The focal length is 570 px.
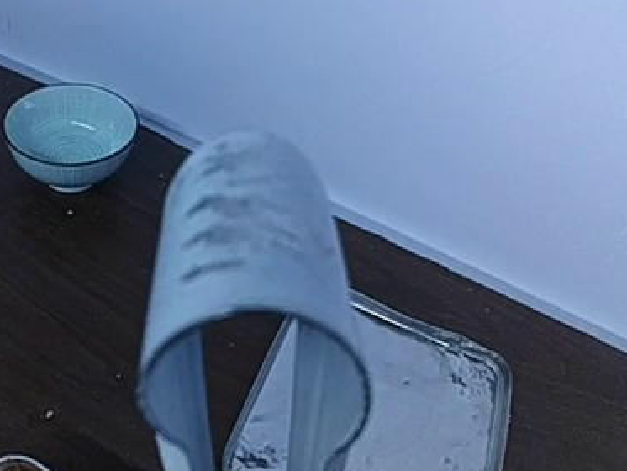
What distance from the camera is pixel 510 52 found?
416 mm

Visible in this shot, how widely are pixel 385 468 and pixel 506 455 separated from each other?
0.346 feet

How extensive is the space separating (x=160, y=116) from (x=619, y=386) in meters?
0.527

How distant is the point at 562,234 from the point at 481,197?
0.086m

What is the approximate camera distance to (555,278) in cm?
53.0

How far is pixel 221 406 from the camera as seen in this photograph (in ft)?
1.188

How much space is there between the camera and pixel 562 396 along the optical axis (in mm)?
454

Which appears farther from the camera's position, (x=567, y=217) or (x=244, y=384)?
(x=567, y=217)

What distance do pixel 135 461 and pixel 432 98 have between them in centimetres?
35.5

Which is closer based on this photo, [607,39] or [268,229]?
[268,229]

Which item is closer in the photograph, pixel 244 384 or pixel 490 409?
pixel 244 384

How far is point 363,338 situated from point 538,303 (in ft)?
0.716

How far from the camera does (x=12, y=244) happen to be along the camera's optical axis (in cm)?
39.4

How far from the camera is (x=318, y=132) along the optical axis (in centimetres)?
51.5

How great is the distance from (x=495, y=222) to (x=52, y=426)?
1.330 ft

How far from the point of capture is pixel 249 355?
1.301 ft

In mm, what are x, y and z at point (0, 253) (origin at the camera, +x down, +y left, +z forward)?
(16, 235, 386)

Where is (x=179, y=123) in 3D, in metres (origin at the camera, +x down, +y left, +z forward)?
(-0.113, 0.135, 0.557)

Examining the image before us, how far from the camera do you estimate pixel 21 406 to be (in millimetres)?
314

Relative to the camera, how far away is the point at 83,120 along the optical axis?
0.462 m

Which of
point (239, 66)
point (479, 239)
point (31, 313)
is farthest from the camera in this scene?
point (479, 239)

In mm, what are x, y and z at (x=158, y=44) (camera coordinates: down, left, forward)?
(-182, 146, 508)

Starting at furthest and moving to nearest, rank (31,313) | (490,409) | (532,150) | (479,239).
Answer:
(479,239), (532,150), (490,409), (31,313)
